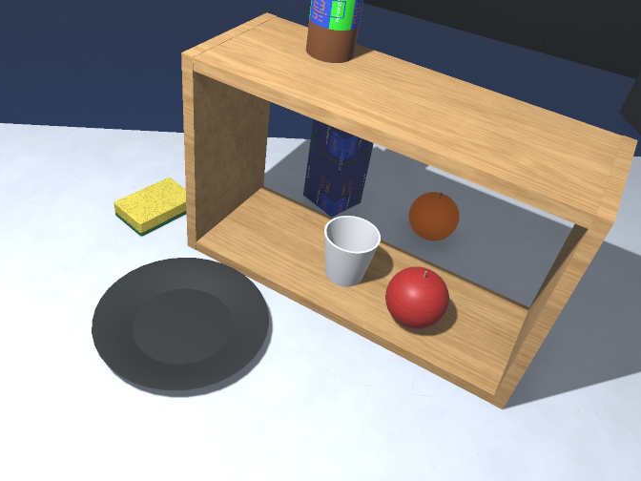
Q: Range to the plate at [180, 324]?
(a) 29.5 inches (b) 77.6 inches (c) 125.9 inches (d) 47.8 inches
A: a
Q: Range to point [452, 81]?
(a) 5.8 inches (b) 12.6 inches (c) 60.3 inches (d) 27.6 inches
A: d
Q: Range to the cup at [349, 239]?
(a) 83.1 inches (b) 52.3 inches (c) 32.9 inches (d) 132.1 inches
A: c
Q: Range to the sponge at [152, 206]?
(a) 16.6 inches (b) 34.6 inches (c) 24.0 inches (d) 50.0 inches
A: b
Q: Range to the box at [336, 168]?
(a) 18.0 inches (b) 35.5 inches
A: b
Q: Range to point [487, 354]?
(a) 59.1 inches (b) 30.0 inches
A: b
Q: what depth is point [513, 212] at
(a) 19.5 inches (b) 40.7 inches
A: b
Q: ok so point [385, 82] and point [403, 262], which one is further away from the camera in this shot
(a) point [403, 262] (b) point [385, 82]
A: a
